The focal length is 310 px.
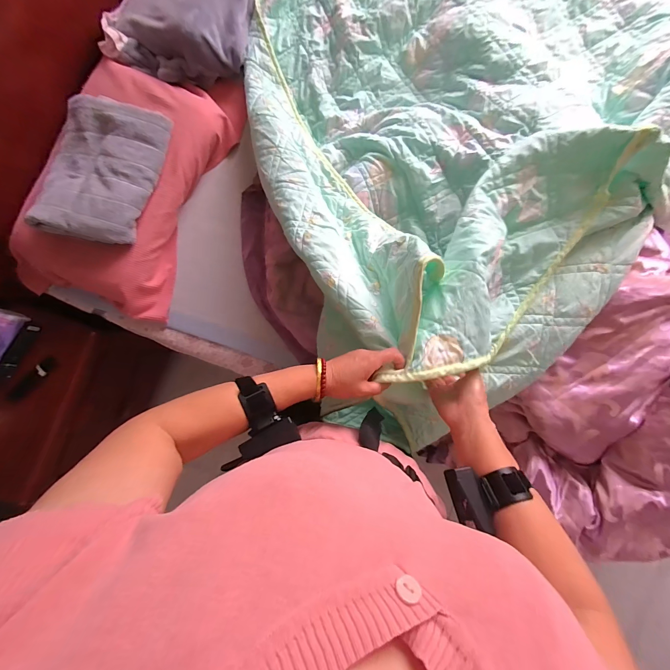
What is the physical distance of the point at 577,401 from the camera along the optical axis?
62.0cm

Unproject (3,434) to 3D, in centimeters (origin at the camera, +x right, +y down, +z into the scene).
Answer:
(-94.2, 28.2, 87.7)

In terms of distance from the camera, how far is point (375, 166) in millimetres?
735

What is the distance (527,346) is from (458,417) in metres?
0.245

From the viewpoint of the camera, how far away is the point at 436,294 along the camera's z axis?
461 mm

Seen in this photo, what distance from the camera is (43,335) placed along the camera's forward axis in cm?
86.9

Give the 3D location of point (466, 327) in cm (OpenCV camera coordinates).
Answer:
(17.9, -1.1, 42.2)

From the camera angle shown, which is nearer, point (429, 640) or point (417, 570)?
point (429, 640)

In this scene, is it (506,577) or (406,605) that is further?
(506,577)

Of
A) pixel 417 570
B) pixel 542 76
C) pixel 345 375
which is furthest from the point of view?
pixel 542 76

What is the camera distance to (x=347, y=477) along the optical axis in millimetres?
222

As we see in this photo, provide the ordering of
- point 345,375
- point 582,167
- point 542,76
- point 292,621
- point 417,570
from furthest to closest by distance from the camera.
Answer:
point 542,76 → point 582,167 → point 345,375 → point 417,570 → point 292,621

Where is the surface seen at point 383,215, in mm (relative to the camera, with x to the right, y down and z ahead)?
(118, -293, 759)

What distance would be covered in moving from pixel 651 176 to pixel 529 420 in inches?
19.56

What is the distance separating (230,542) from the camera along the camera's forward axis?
14.9 cm

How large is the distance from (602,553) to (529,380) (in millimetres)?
414

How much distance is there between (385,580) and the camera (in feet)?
0.502

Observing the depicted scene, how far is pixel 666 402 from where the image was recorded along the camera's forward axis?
1.982 ft

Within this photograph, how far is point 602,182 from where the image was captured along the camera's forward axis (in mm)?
525

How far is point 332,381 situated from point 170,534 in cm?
26.3

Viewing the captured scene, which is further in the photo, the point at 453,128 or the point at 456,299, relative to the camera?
the point at 453,128

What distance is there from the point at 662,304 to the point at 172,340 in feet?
3.637

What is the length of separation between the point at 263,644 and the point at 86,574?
8.7 cm
